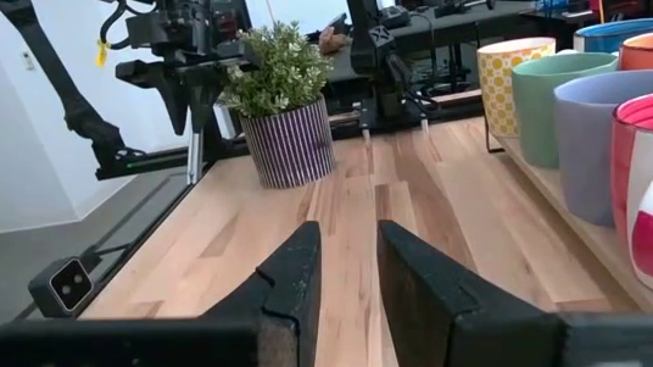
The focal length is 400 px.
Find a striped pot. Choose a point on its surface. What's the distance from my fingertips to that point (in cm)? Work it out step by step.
Where the fingertips would meet: pixel (352, 237), depth ≈ 10.9 cm
Striped pot: pixel (289, 137), depth ≈ 56.9 cm
Ahead = object depth - fingertip depth = 56.9 - 10.9 = 46.0 cm
Right of the fingertips ≈ -4.7 cm
Down from the fingertips ≈ -6.5 cm
Distance = √(ahead² + right² + down²) = √(46.0² + (-4.7)² + (-6.5)²) = 46.7 cm
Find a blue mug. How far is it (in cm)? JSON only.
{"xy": [601, 38], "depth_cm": 43.4}
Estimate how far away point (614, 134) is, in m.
0.22
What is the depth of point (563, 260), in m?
0.34
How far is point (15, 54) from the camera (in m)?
2.27
